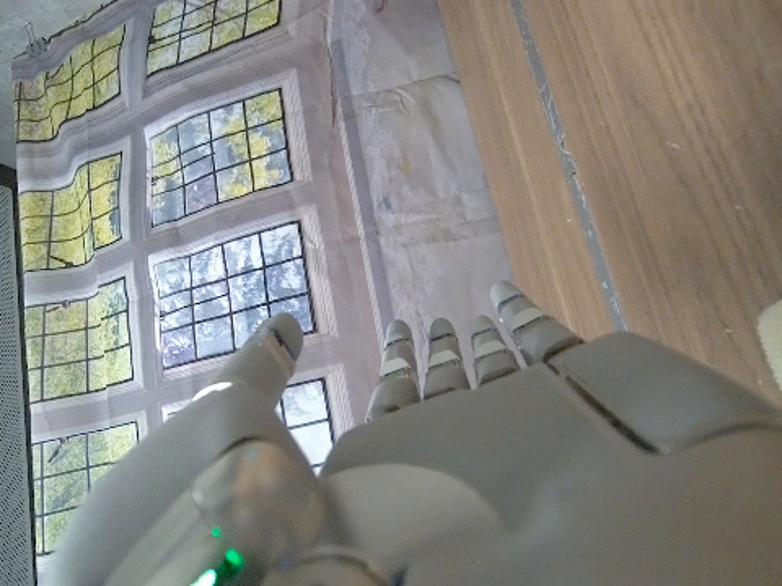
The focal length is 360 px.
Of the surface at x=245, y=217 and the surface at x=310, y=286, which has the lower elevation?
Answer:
The surface at x=310, y=286.
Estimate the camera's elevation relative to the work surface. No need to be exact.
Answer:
Around 13 centimeters.
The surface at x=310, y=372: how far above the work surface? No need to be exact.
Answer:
Around 32 centimeters.
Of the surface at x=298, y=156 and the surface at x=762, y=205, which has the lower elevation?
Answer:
The surface at x=762, y=205.
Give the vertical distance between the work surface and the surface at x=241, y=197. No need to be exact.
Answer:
Around 38 centimeters.
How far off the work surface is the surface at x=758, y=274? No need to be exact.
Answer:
Around 0 centimeters.
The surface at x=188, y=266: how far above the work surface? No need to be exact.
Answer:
Around 50 centimeters.
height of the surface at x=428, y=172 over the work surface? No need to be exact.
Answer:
Around 8 centimeters.
